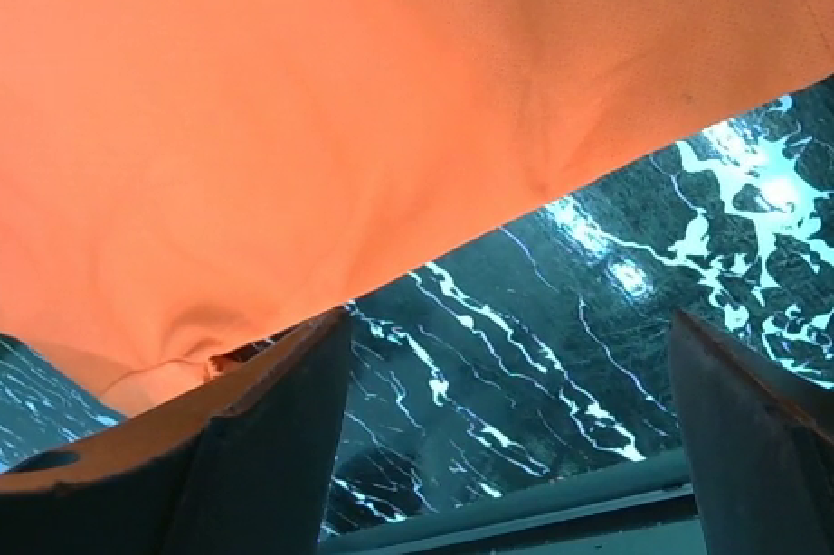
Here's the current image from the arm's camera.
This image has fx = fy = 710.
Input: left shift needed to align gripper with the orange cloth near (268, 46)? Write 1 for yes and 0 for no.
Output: 1
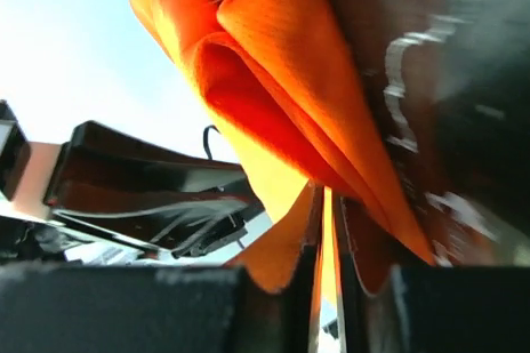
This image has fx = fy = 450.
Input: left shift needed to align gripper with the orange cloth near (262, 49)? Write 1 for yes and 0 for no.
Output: 1
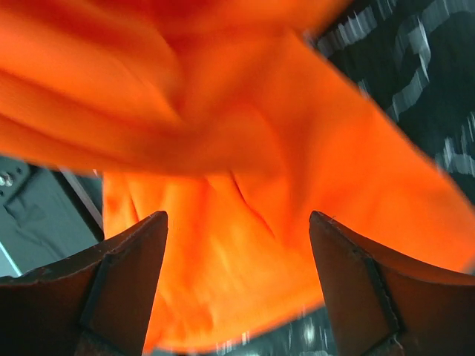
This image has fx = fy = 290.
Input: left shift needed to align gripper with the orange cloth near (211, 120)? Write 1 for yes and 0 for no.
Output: 1
